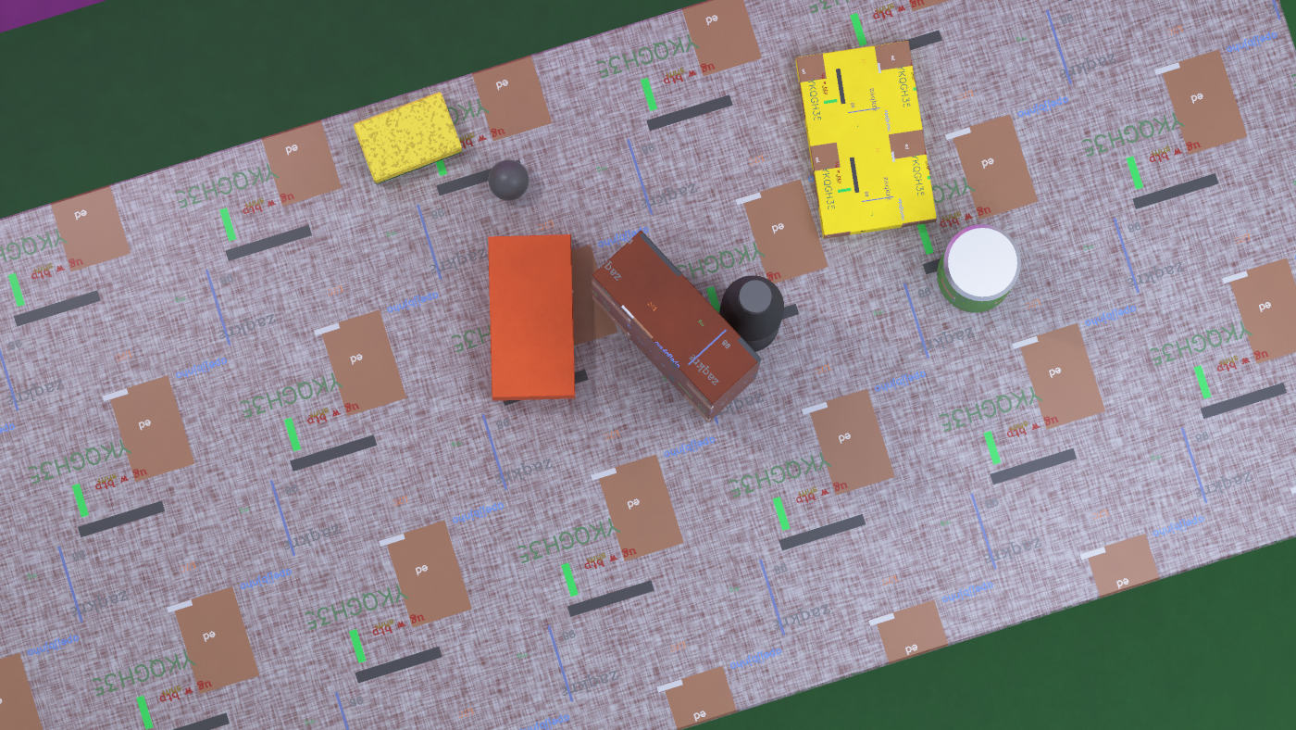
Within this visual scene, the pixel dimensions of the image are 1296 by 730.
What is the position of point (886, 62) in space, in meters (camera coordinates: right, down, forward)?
(0.232, -0.294, 5.170)

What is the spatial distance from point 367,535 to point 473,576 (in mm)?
110

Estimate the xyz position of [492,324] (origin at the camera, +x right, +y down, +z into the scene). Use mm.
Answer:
(-150, -39, 5130)

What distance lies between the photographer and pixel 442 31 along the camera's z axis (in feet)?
19.931

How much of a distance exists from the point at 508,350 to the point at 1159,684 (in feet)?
3.918

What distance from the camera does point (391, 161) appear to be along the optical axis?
16.887 ft

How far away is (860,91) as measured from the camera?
516.7 centimetres

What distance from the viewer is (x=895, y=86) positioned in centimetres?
516.8

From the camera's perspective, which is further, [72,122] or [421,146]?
[72,122]

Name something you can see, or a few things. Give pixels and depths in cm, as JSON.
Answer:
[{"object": "ball", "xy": [508, 180], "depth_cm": 513.9}]

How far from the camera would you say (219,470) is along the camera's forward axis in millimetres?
5150

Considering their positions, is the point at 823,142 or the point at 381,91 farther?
the point at 381,91

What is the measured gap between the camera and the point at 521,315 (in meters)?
5.131

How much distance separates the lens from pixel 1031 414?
516.1 centimetres

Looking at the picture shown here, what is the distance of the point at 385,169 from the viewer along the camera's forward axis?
514.6cm

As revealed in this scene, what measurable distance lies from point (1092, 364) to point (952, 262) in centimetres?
20.1

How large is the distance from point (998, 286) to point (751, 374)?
25.1 cm
